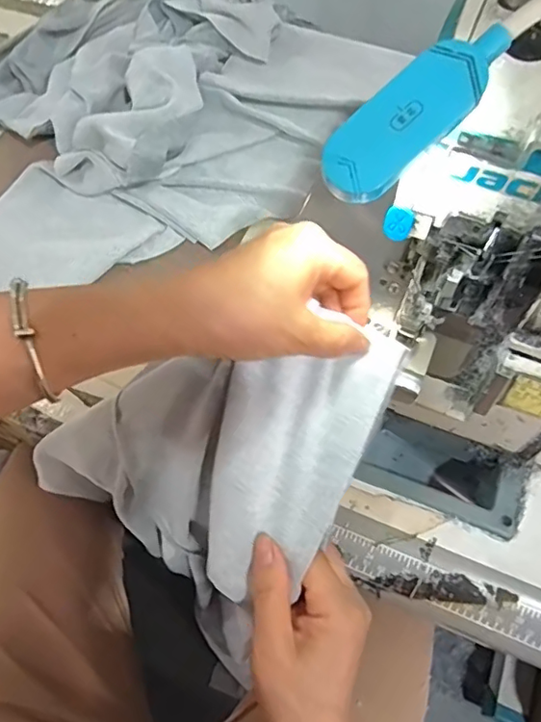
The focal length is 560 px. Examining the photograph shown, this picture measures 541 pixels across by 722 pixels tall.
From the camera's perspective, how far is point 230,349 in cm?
27.3

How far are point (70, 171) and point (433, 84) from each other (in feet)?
1.24

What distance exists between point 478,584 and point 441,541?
35 mm

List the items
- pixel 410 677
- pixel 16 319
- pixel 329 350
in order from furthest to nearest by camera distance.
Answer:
1. pixel 410 677
2. pixel 329 350
3. pixel 16 319

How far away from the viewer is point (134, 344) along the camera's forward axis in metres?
0.26

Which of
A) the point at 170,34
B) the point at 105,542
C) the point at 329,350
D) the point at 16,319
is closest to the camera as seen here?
the point at 16,319

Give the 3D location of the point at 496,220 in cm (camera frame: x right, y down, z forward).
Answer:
(11.1, -6.9, 27.5)

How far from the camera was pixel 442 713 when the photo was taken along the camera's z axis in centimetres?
98.0

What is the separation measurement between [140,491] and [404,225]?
0.27m

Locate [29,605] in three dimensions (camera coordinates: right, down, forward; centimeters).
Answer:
(-21.9, 22.2, 50.6)

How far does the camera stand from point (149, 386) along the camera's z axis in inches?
14.27

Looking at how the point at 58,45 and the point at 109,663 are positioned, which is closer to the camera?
the point at 109,663

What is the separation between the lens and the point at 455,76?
8.77 inches

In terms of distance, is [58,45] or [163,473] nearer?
[163,473]

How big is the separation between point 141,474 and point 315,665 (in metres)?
0.17

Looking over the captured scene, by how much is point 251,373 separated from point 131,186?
0.907 ft

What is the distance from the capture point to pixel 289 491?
328 mm

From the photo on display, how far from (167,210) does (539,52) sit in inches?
13.09

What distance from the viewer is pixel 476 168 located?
0.26 meters

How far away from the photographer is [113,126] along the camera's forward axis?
481 mm

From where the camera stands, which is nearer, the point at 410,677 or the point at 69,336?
the point at 69,336

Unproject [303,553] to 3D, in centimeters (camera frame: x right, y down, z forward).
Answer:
(1.9, 10.9, 31.7)

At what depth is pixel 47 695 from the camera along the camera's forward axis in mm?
475
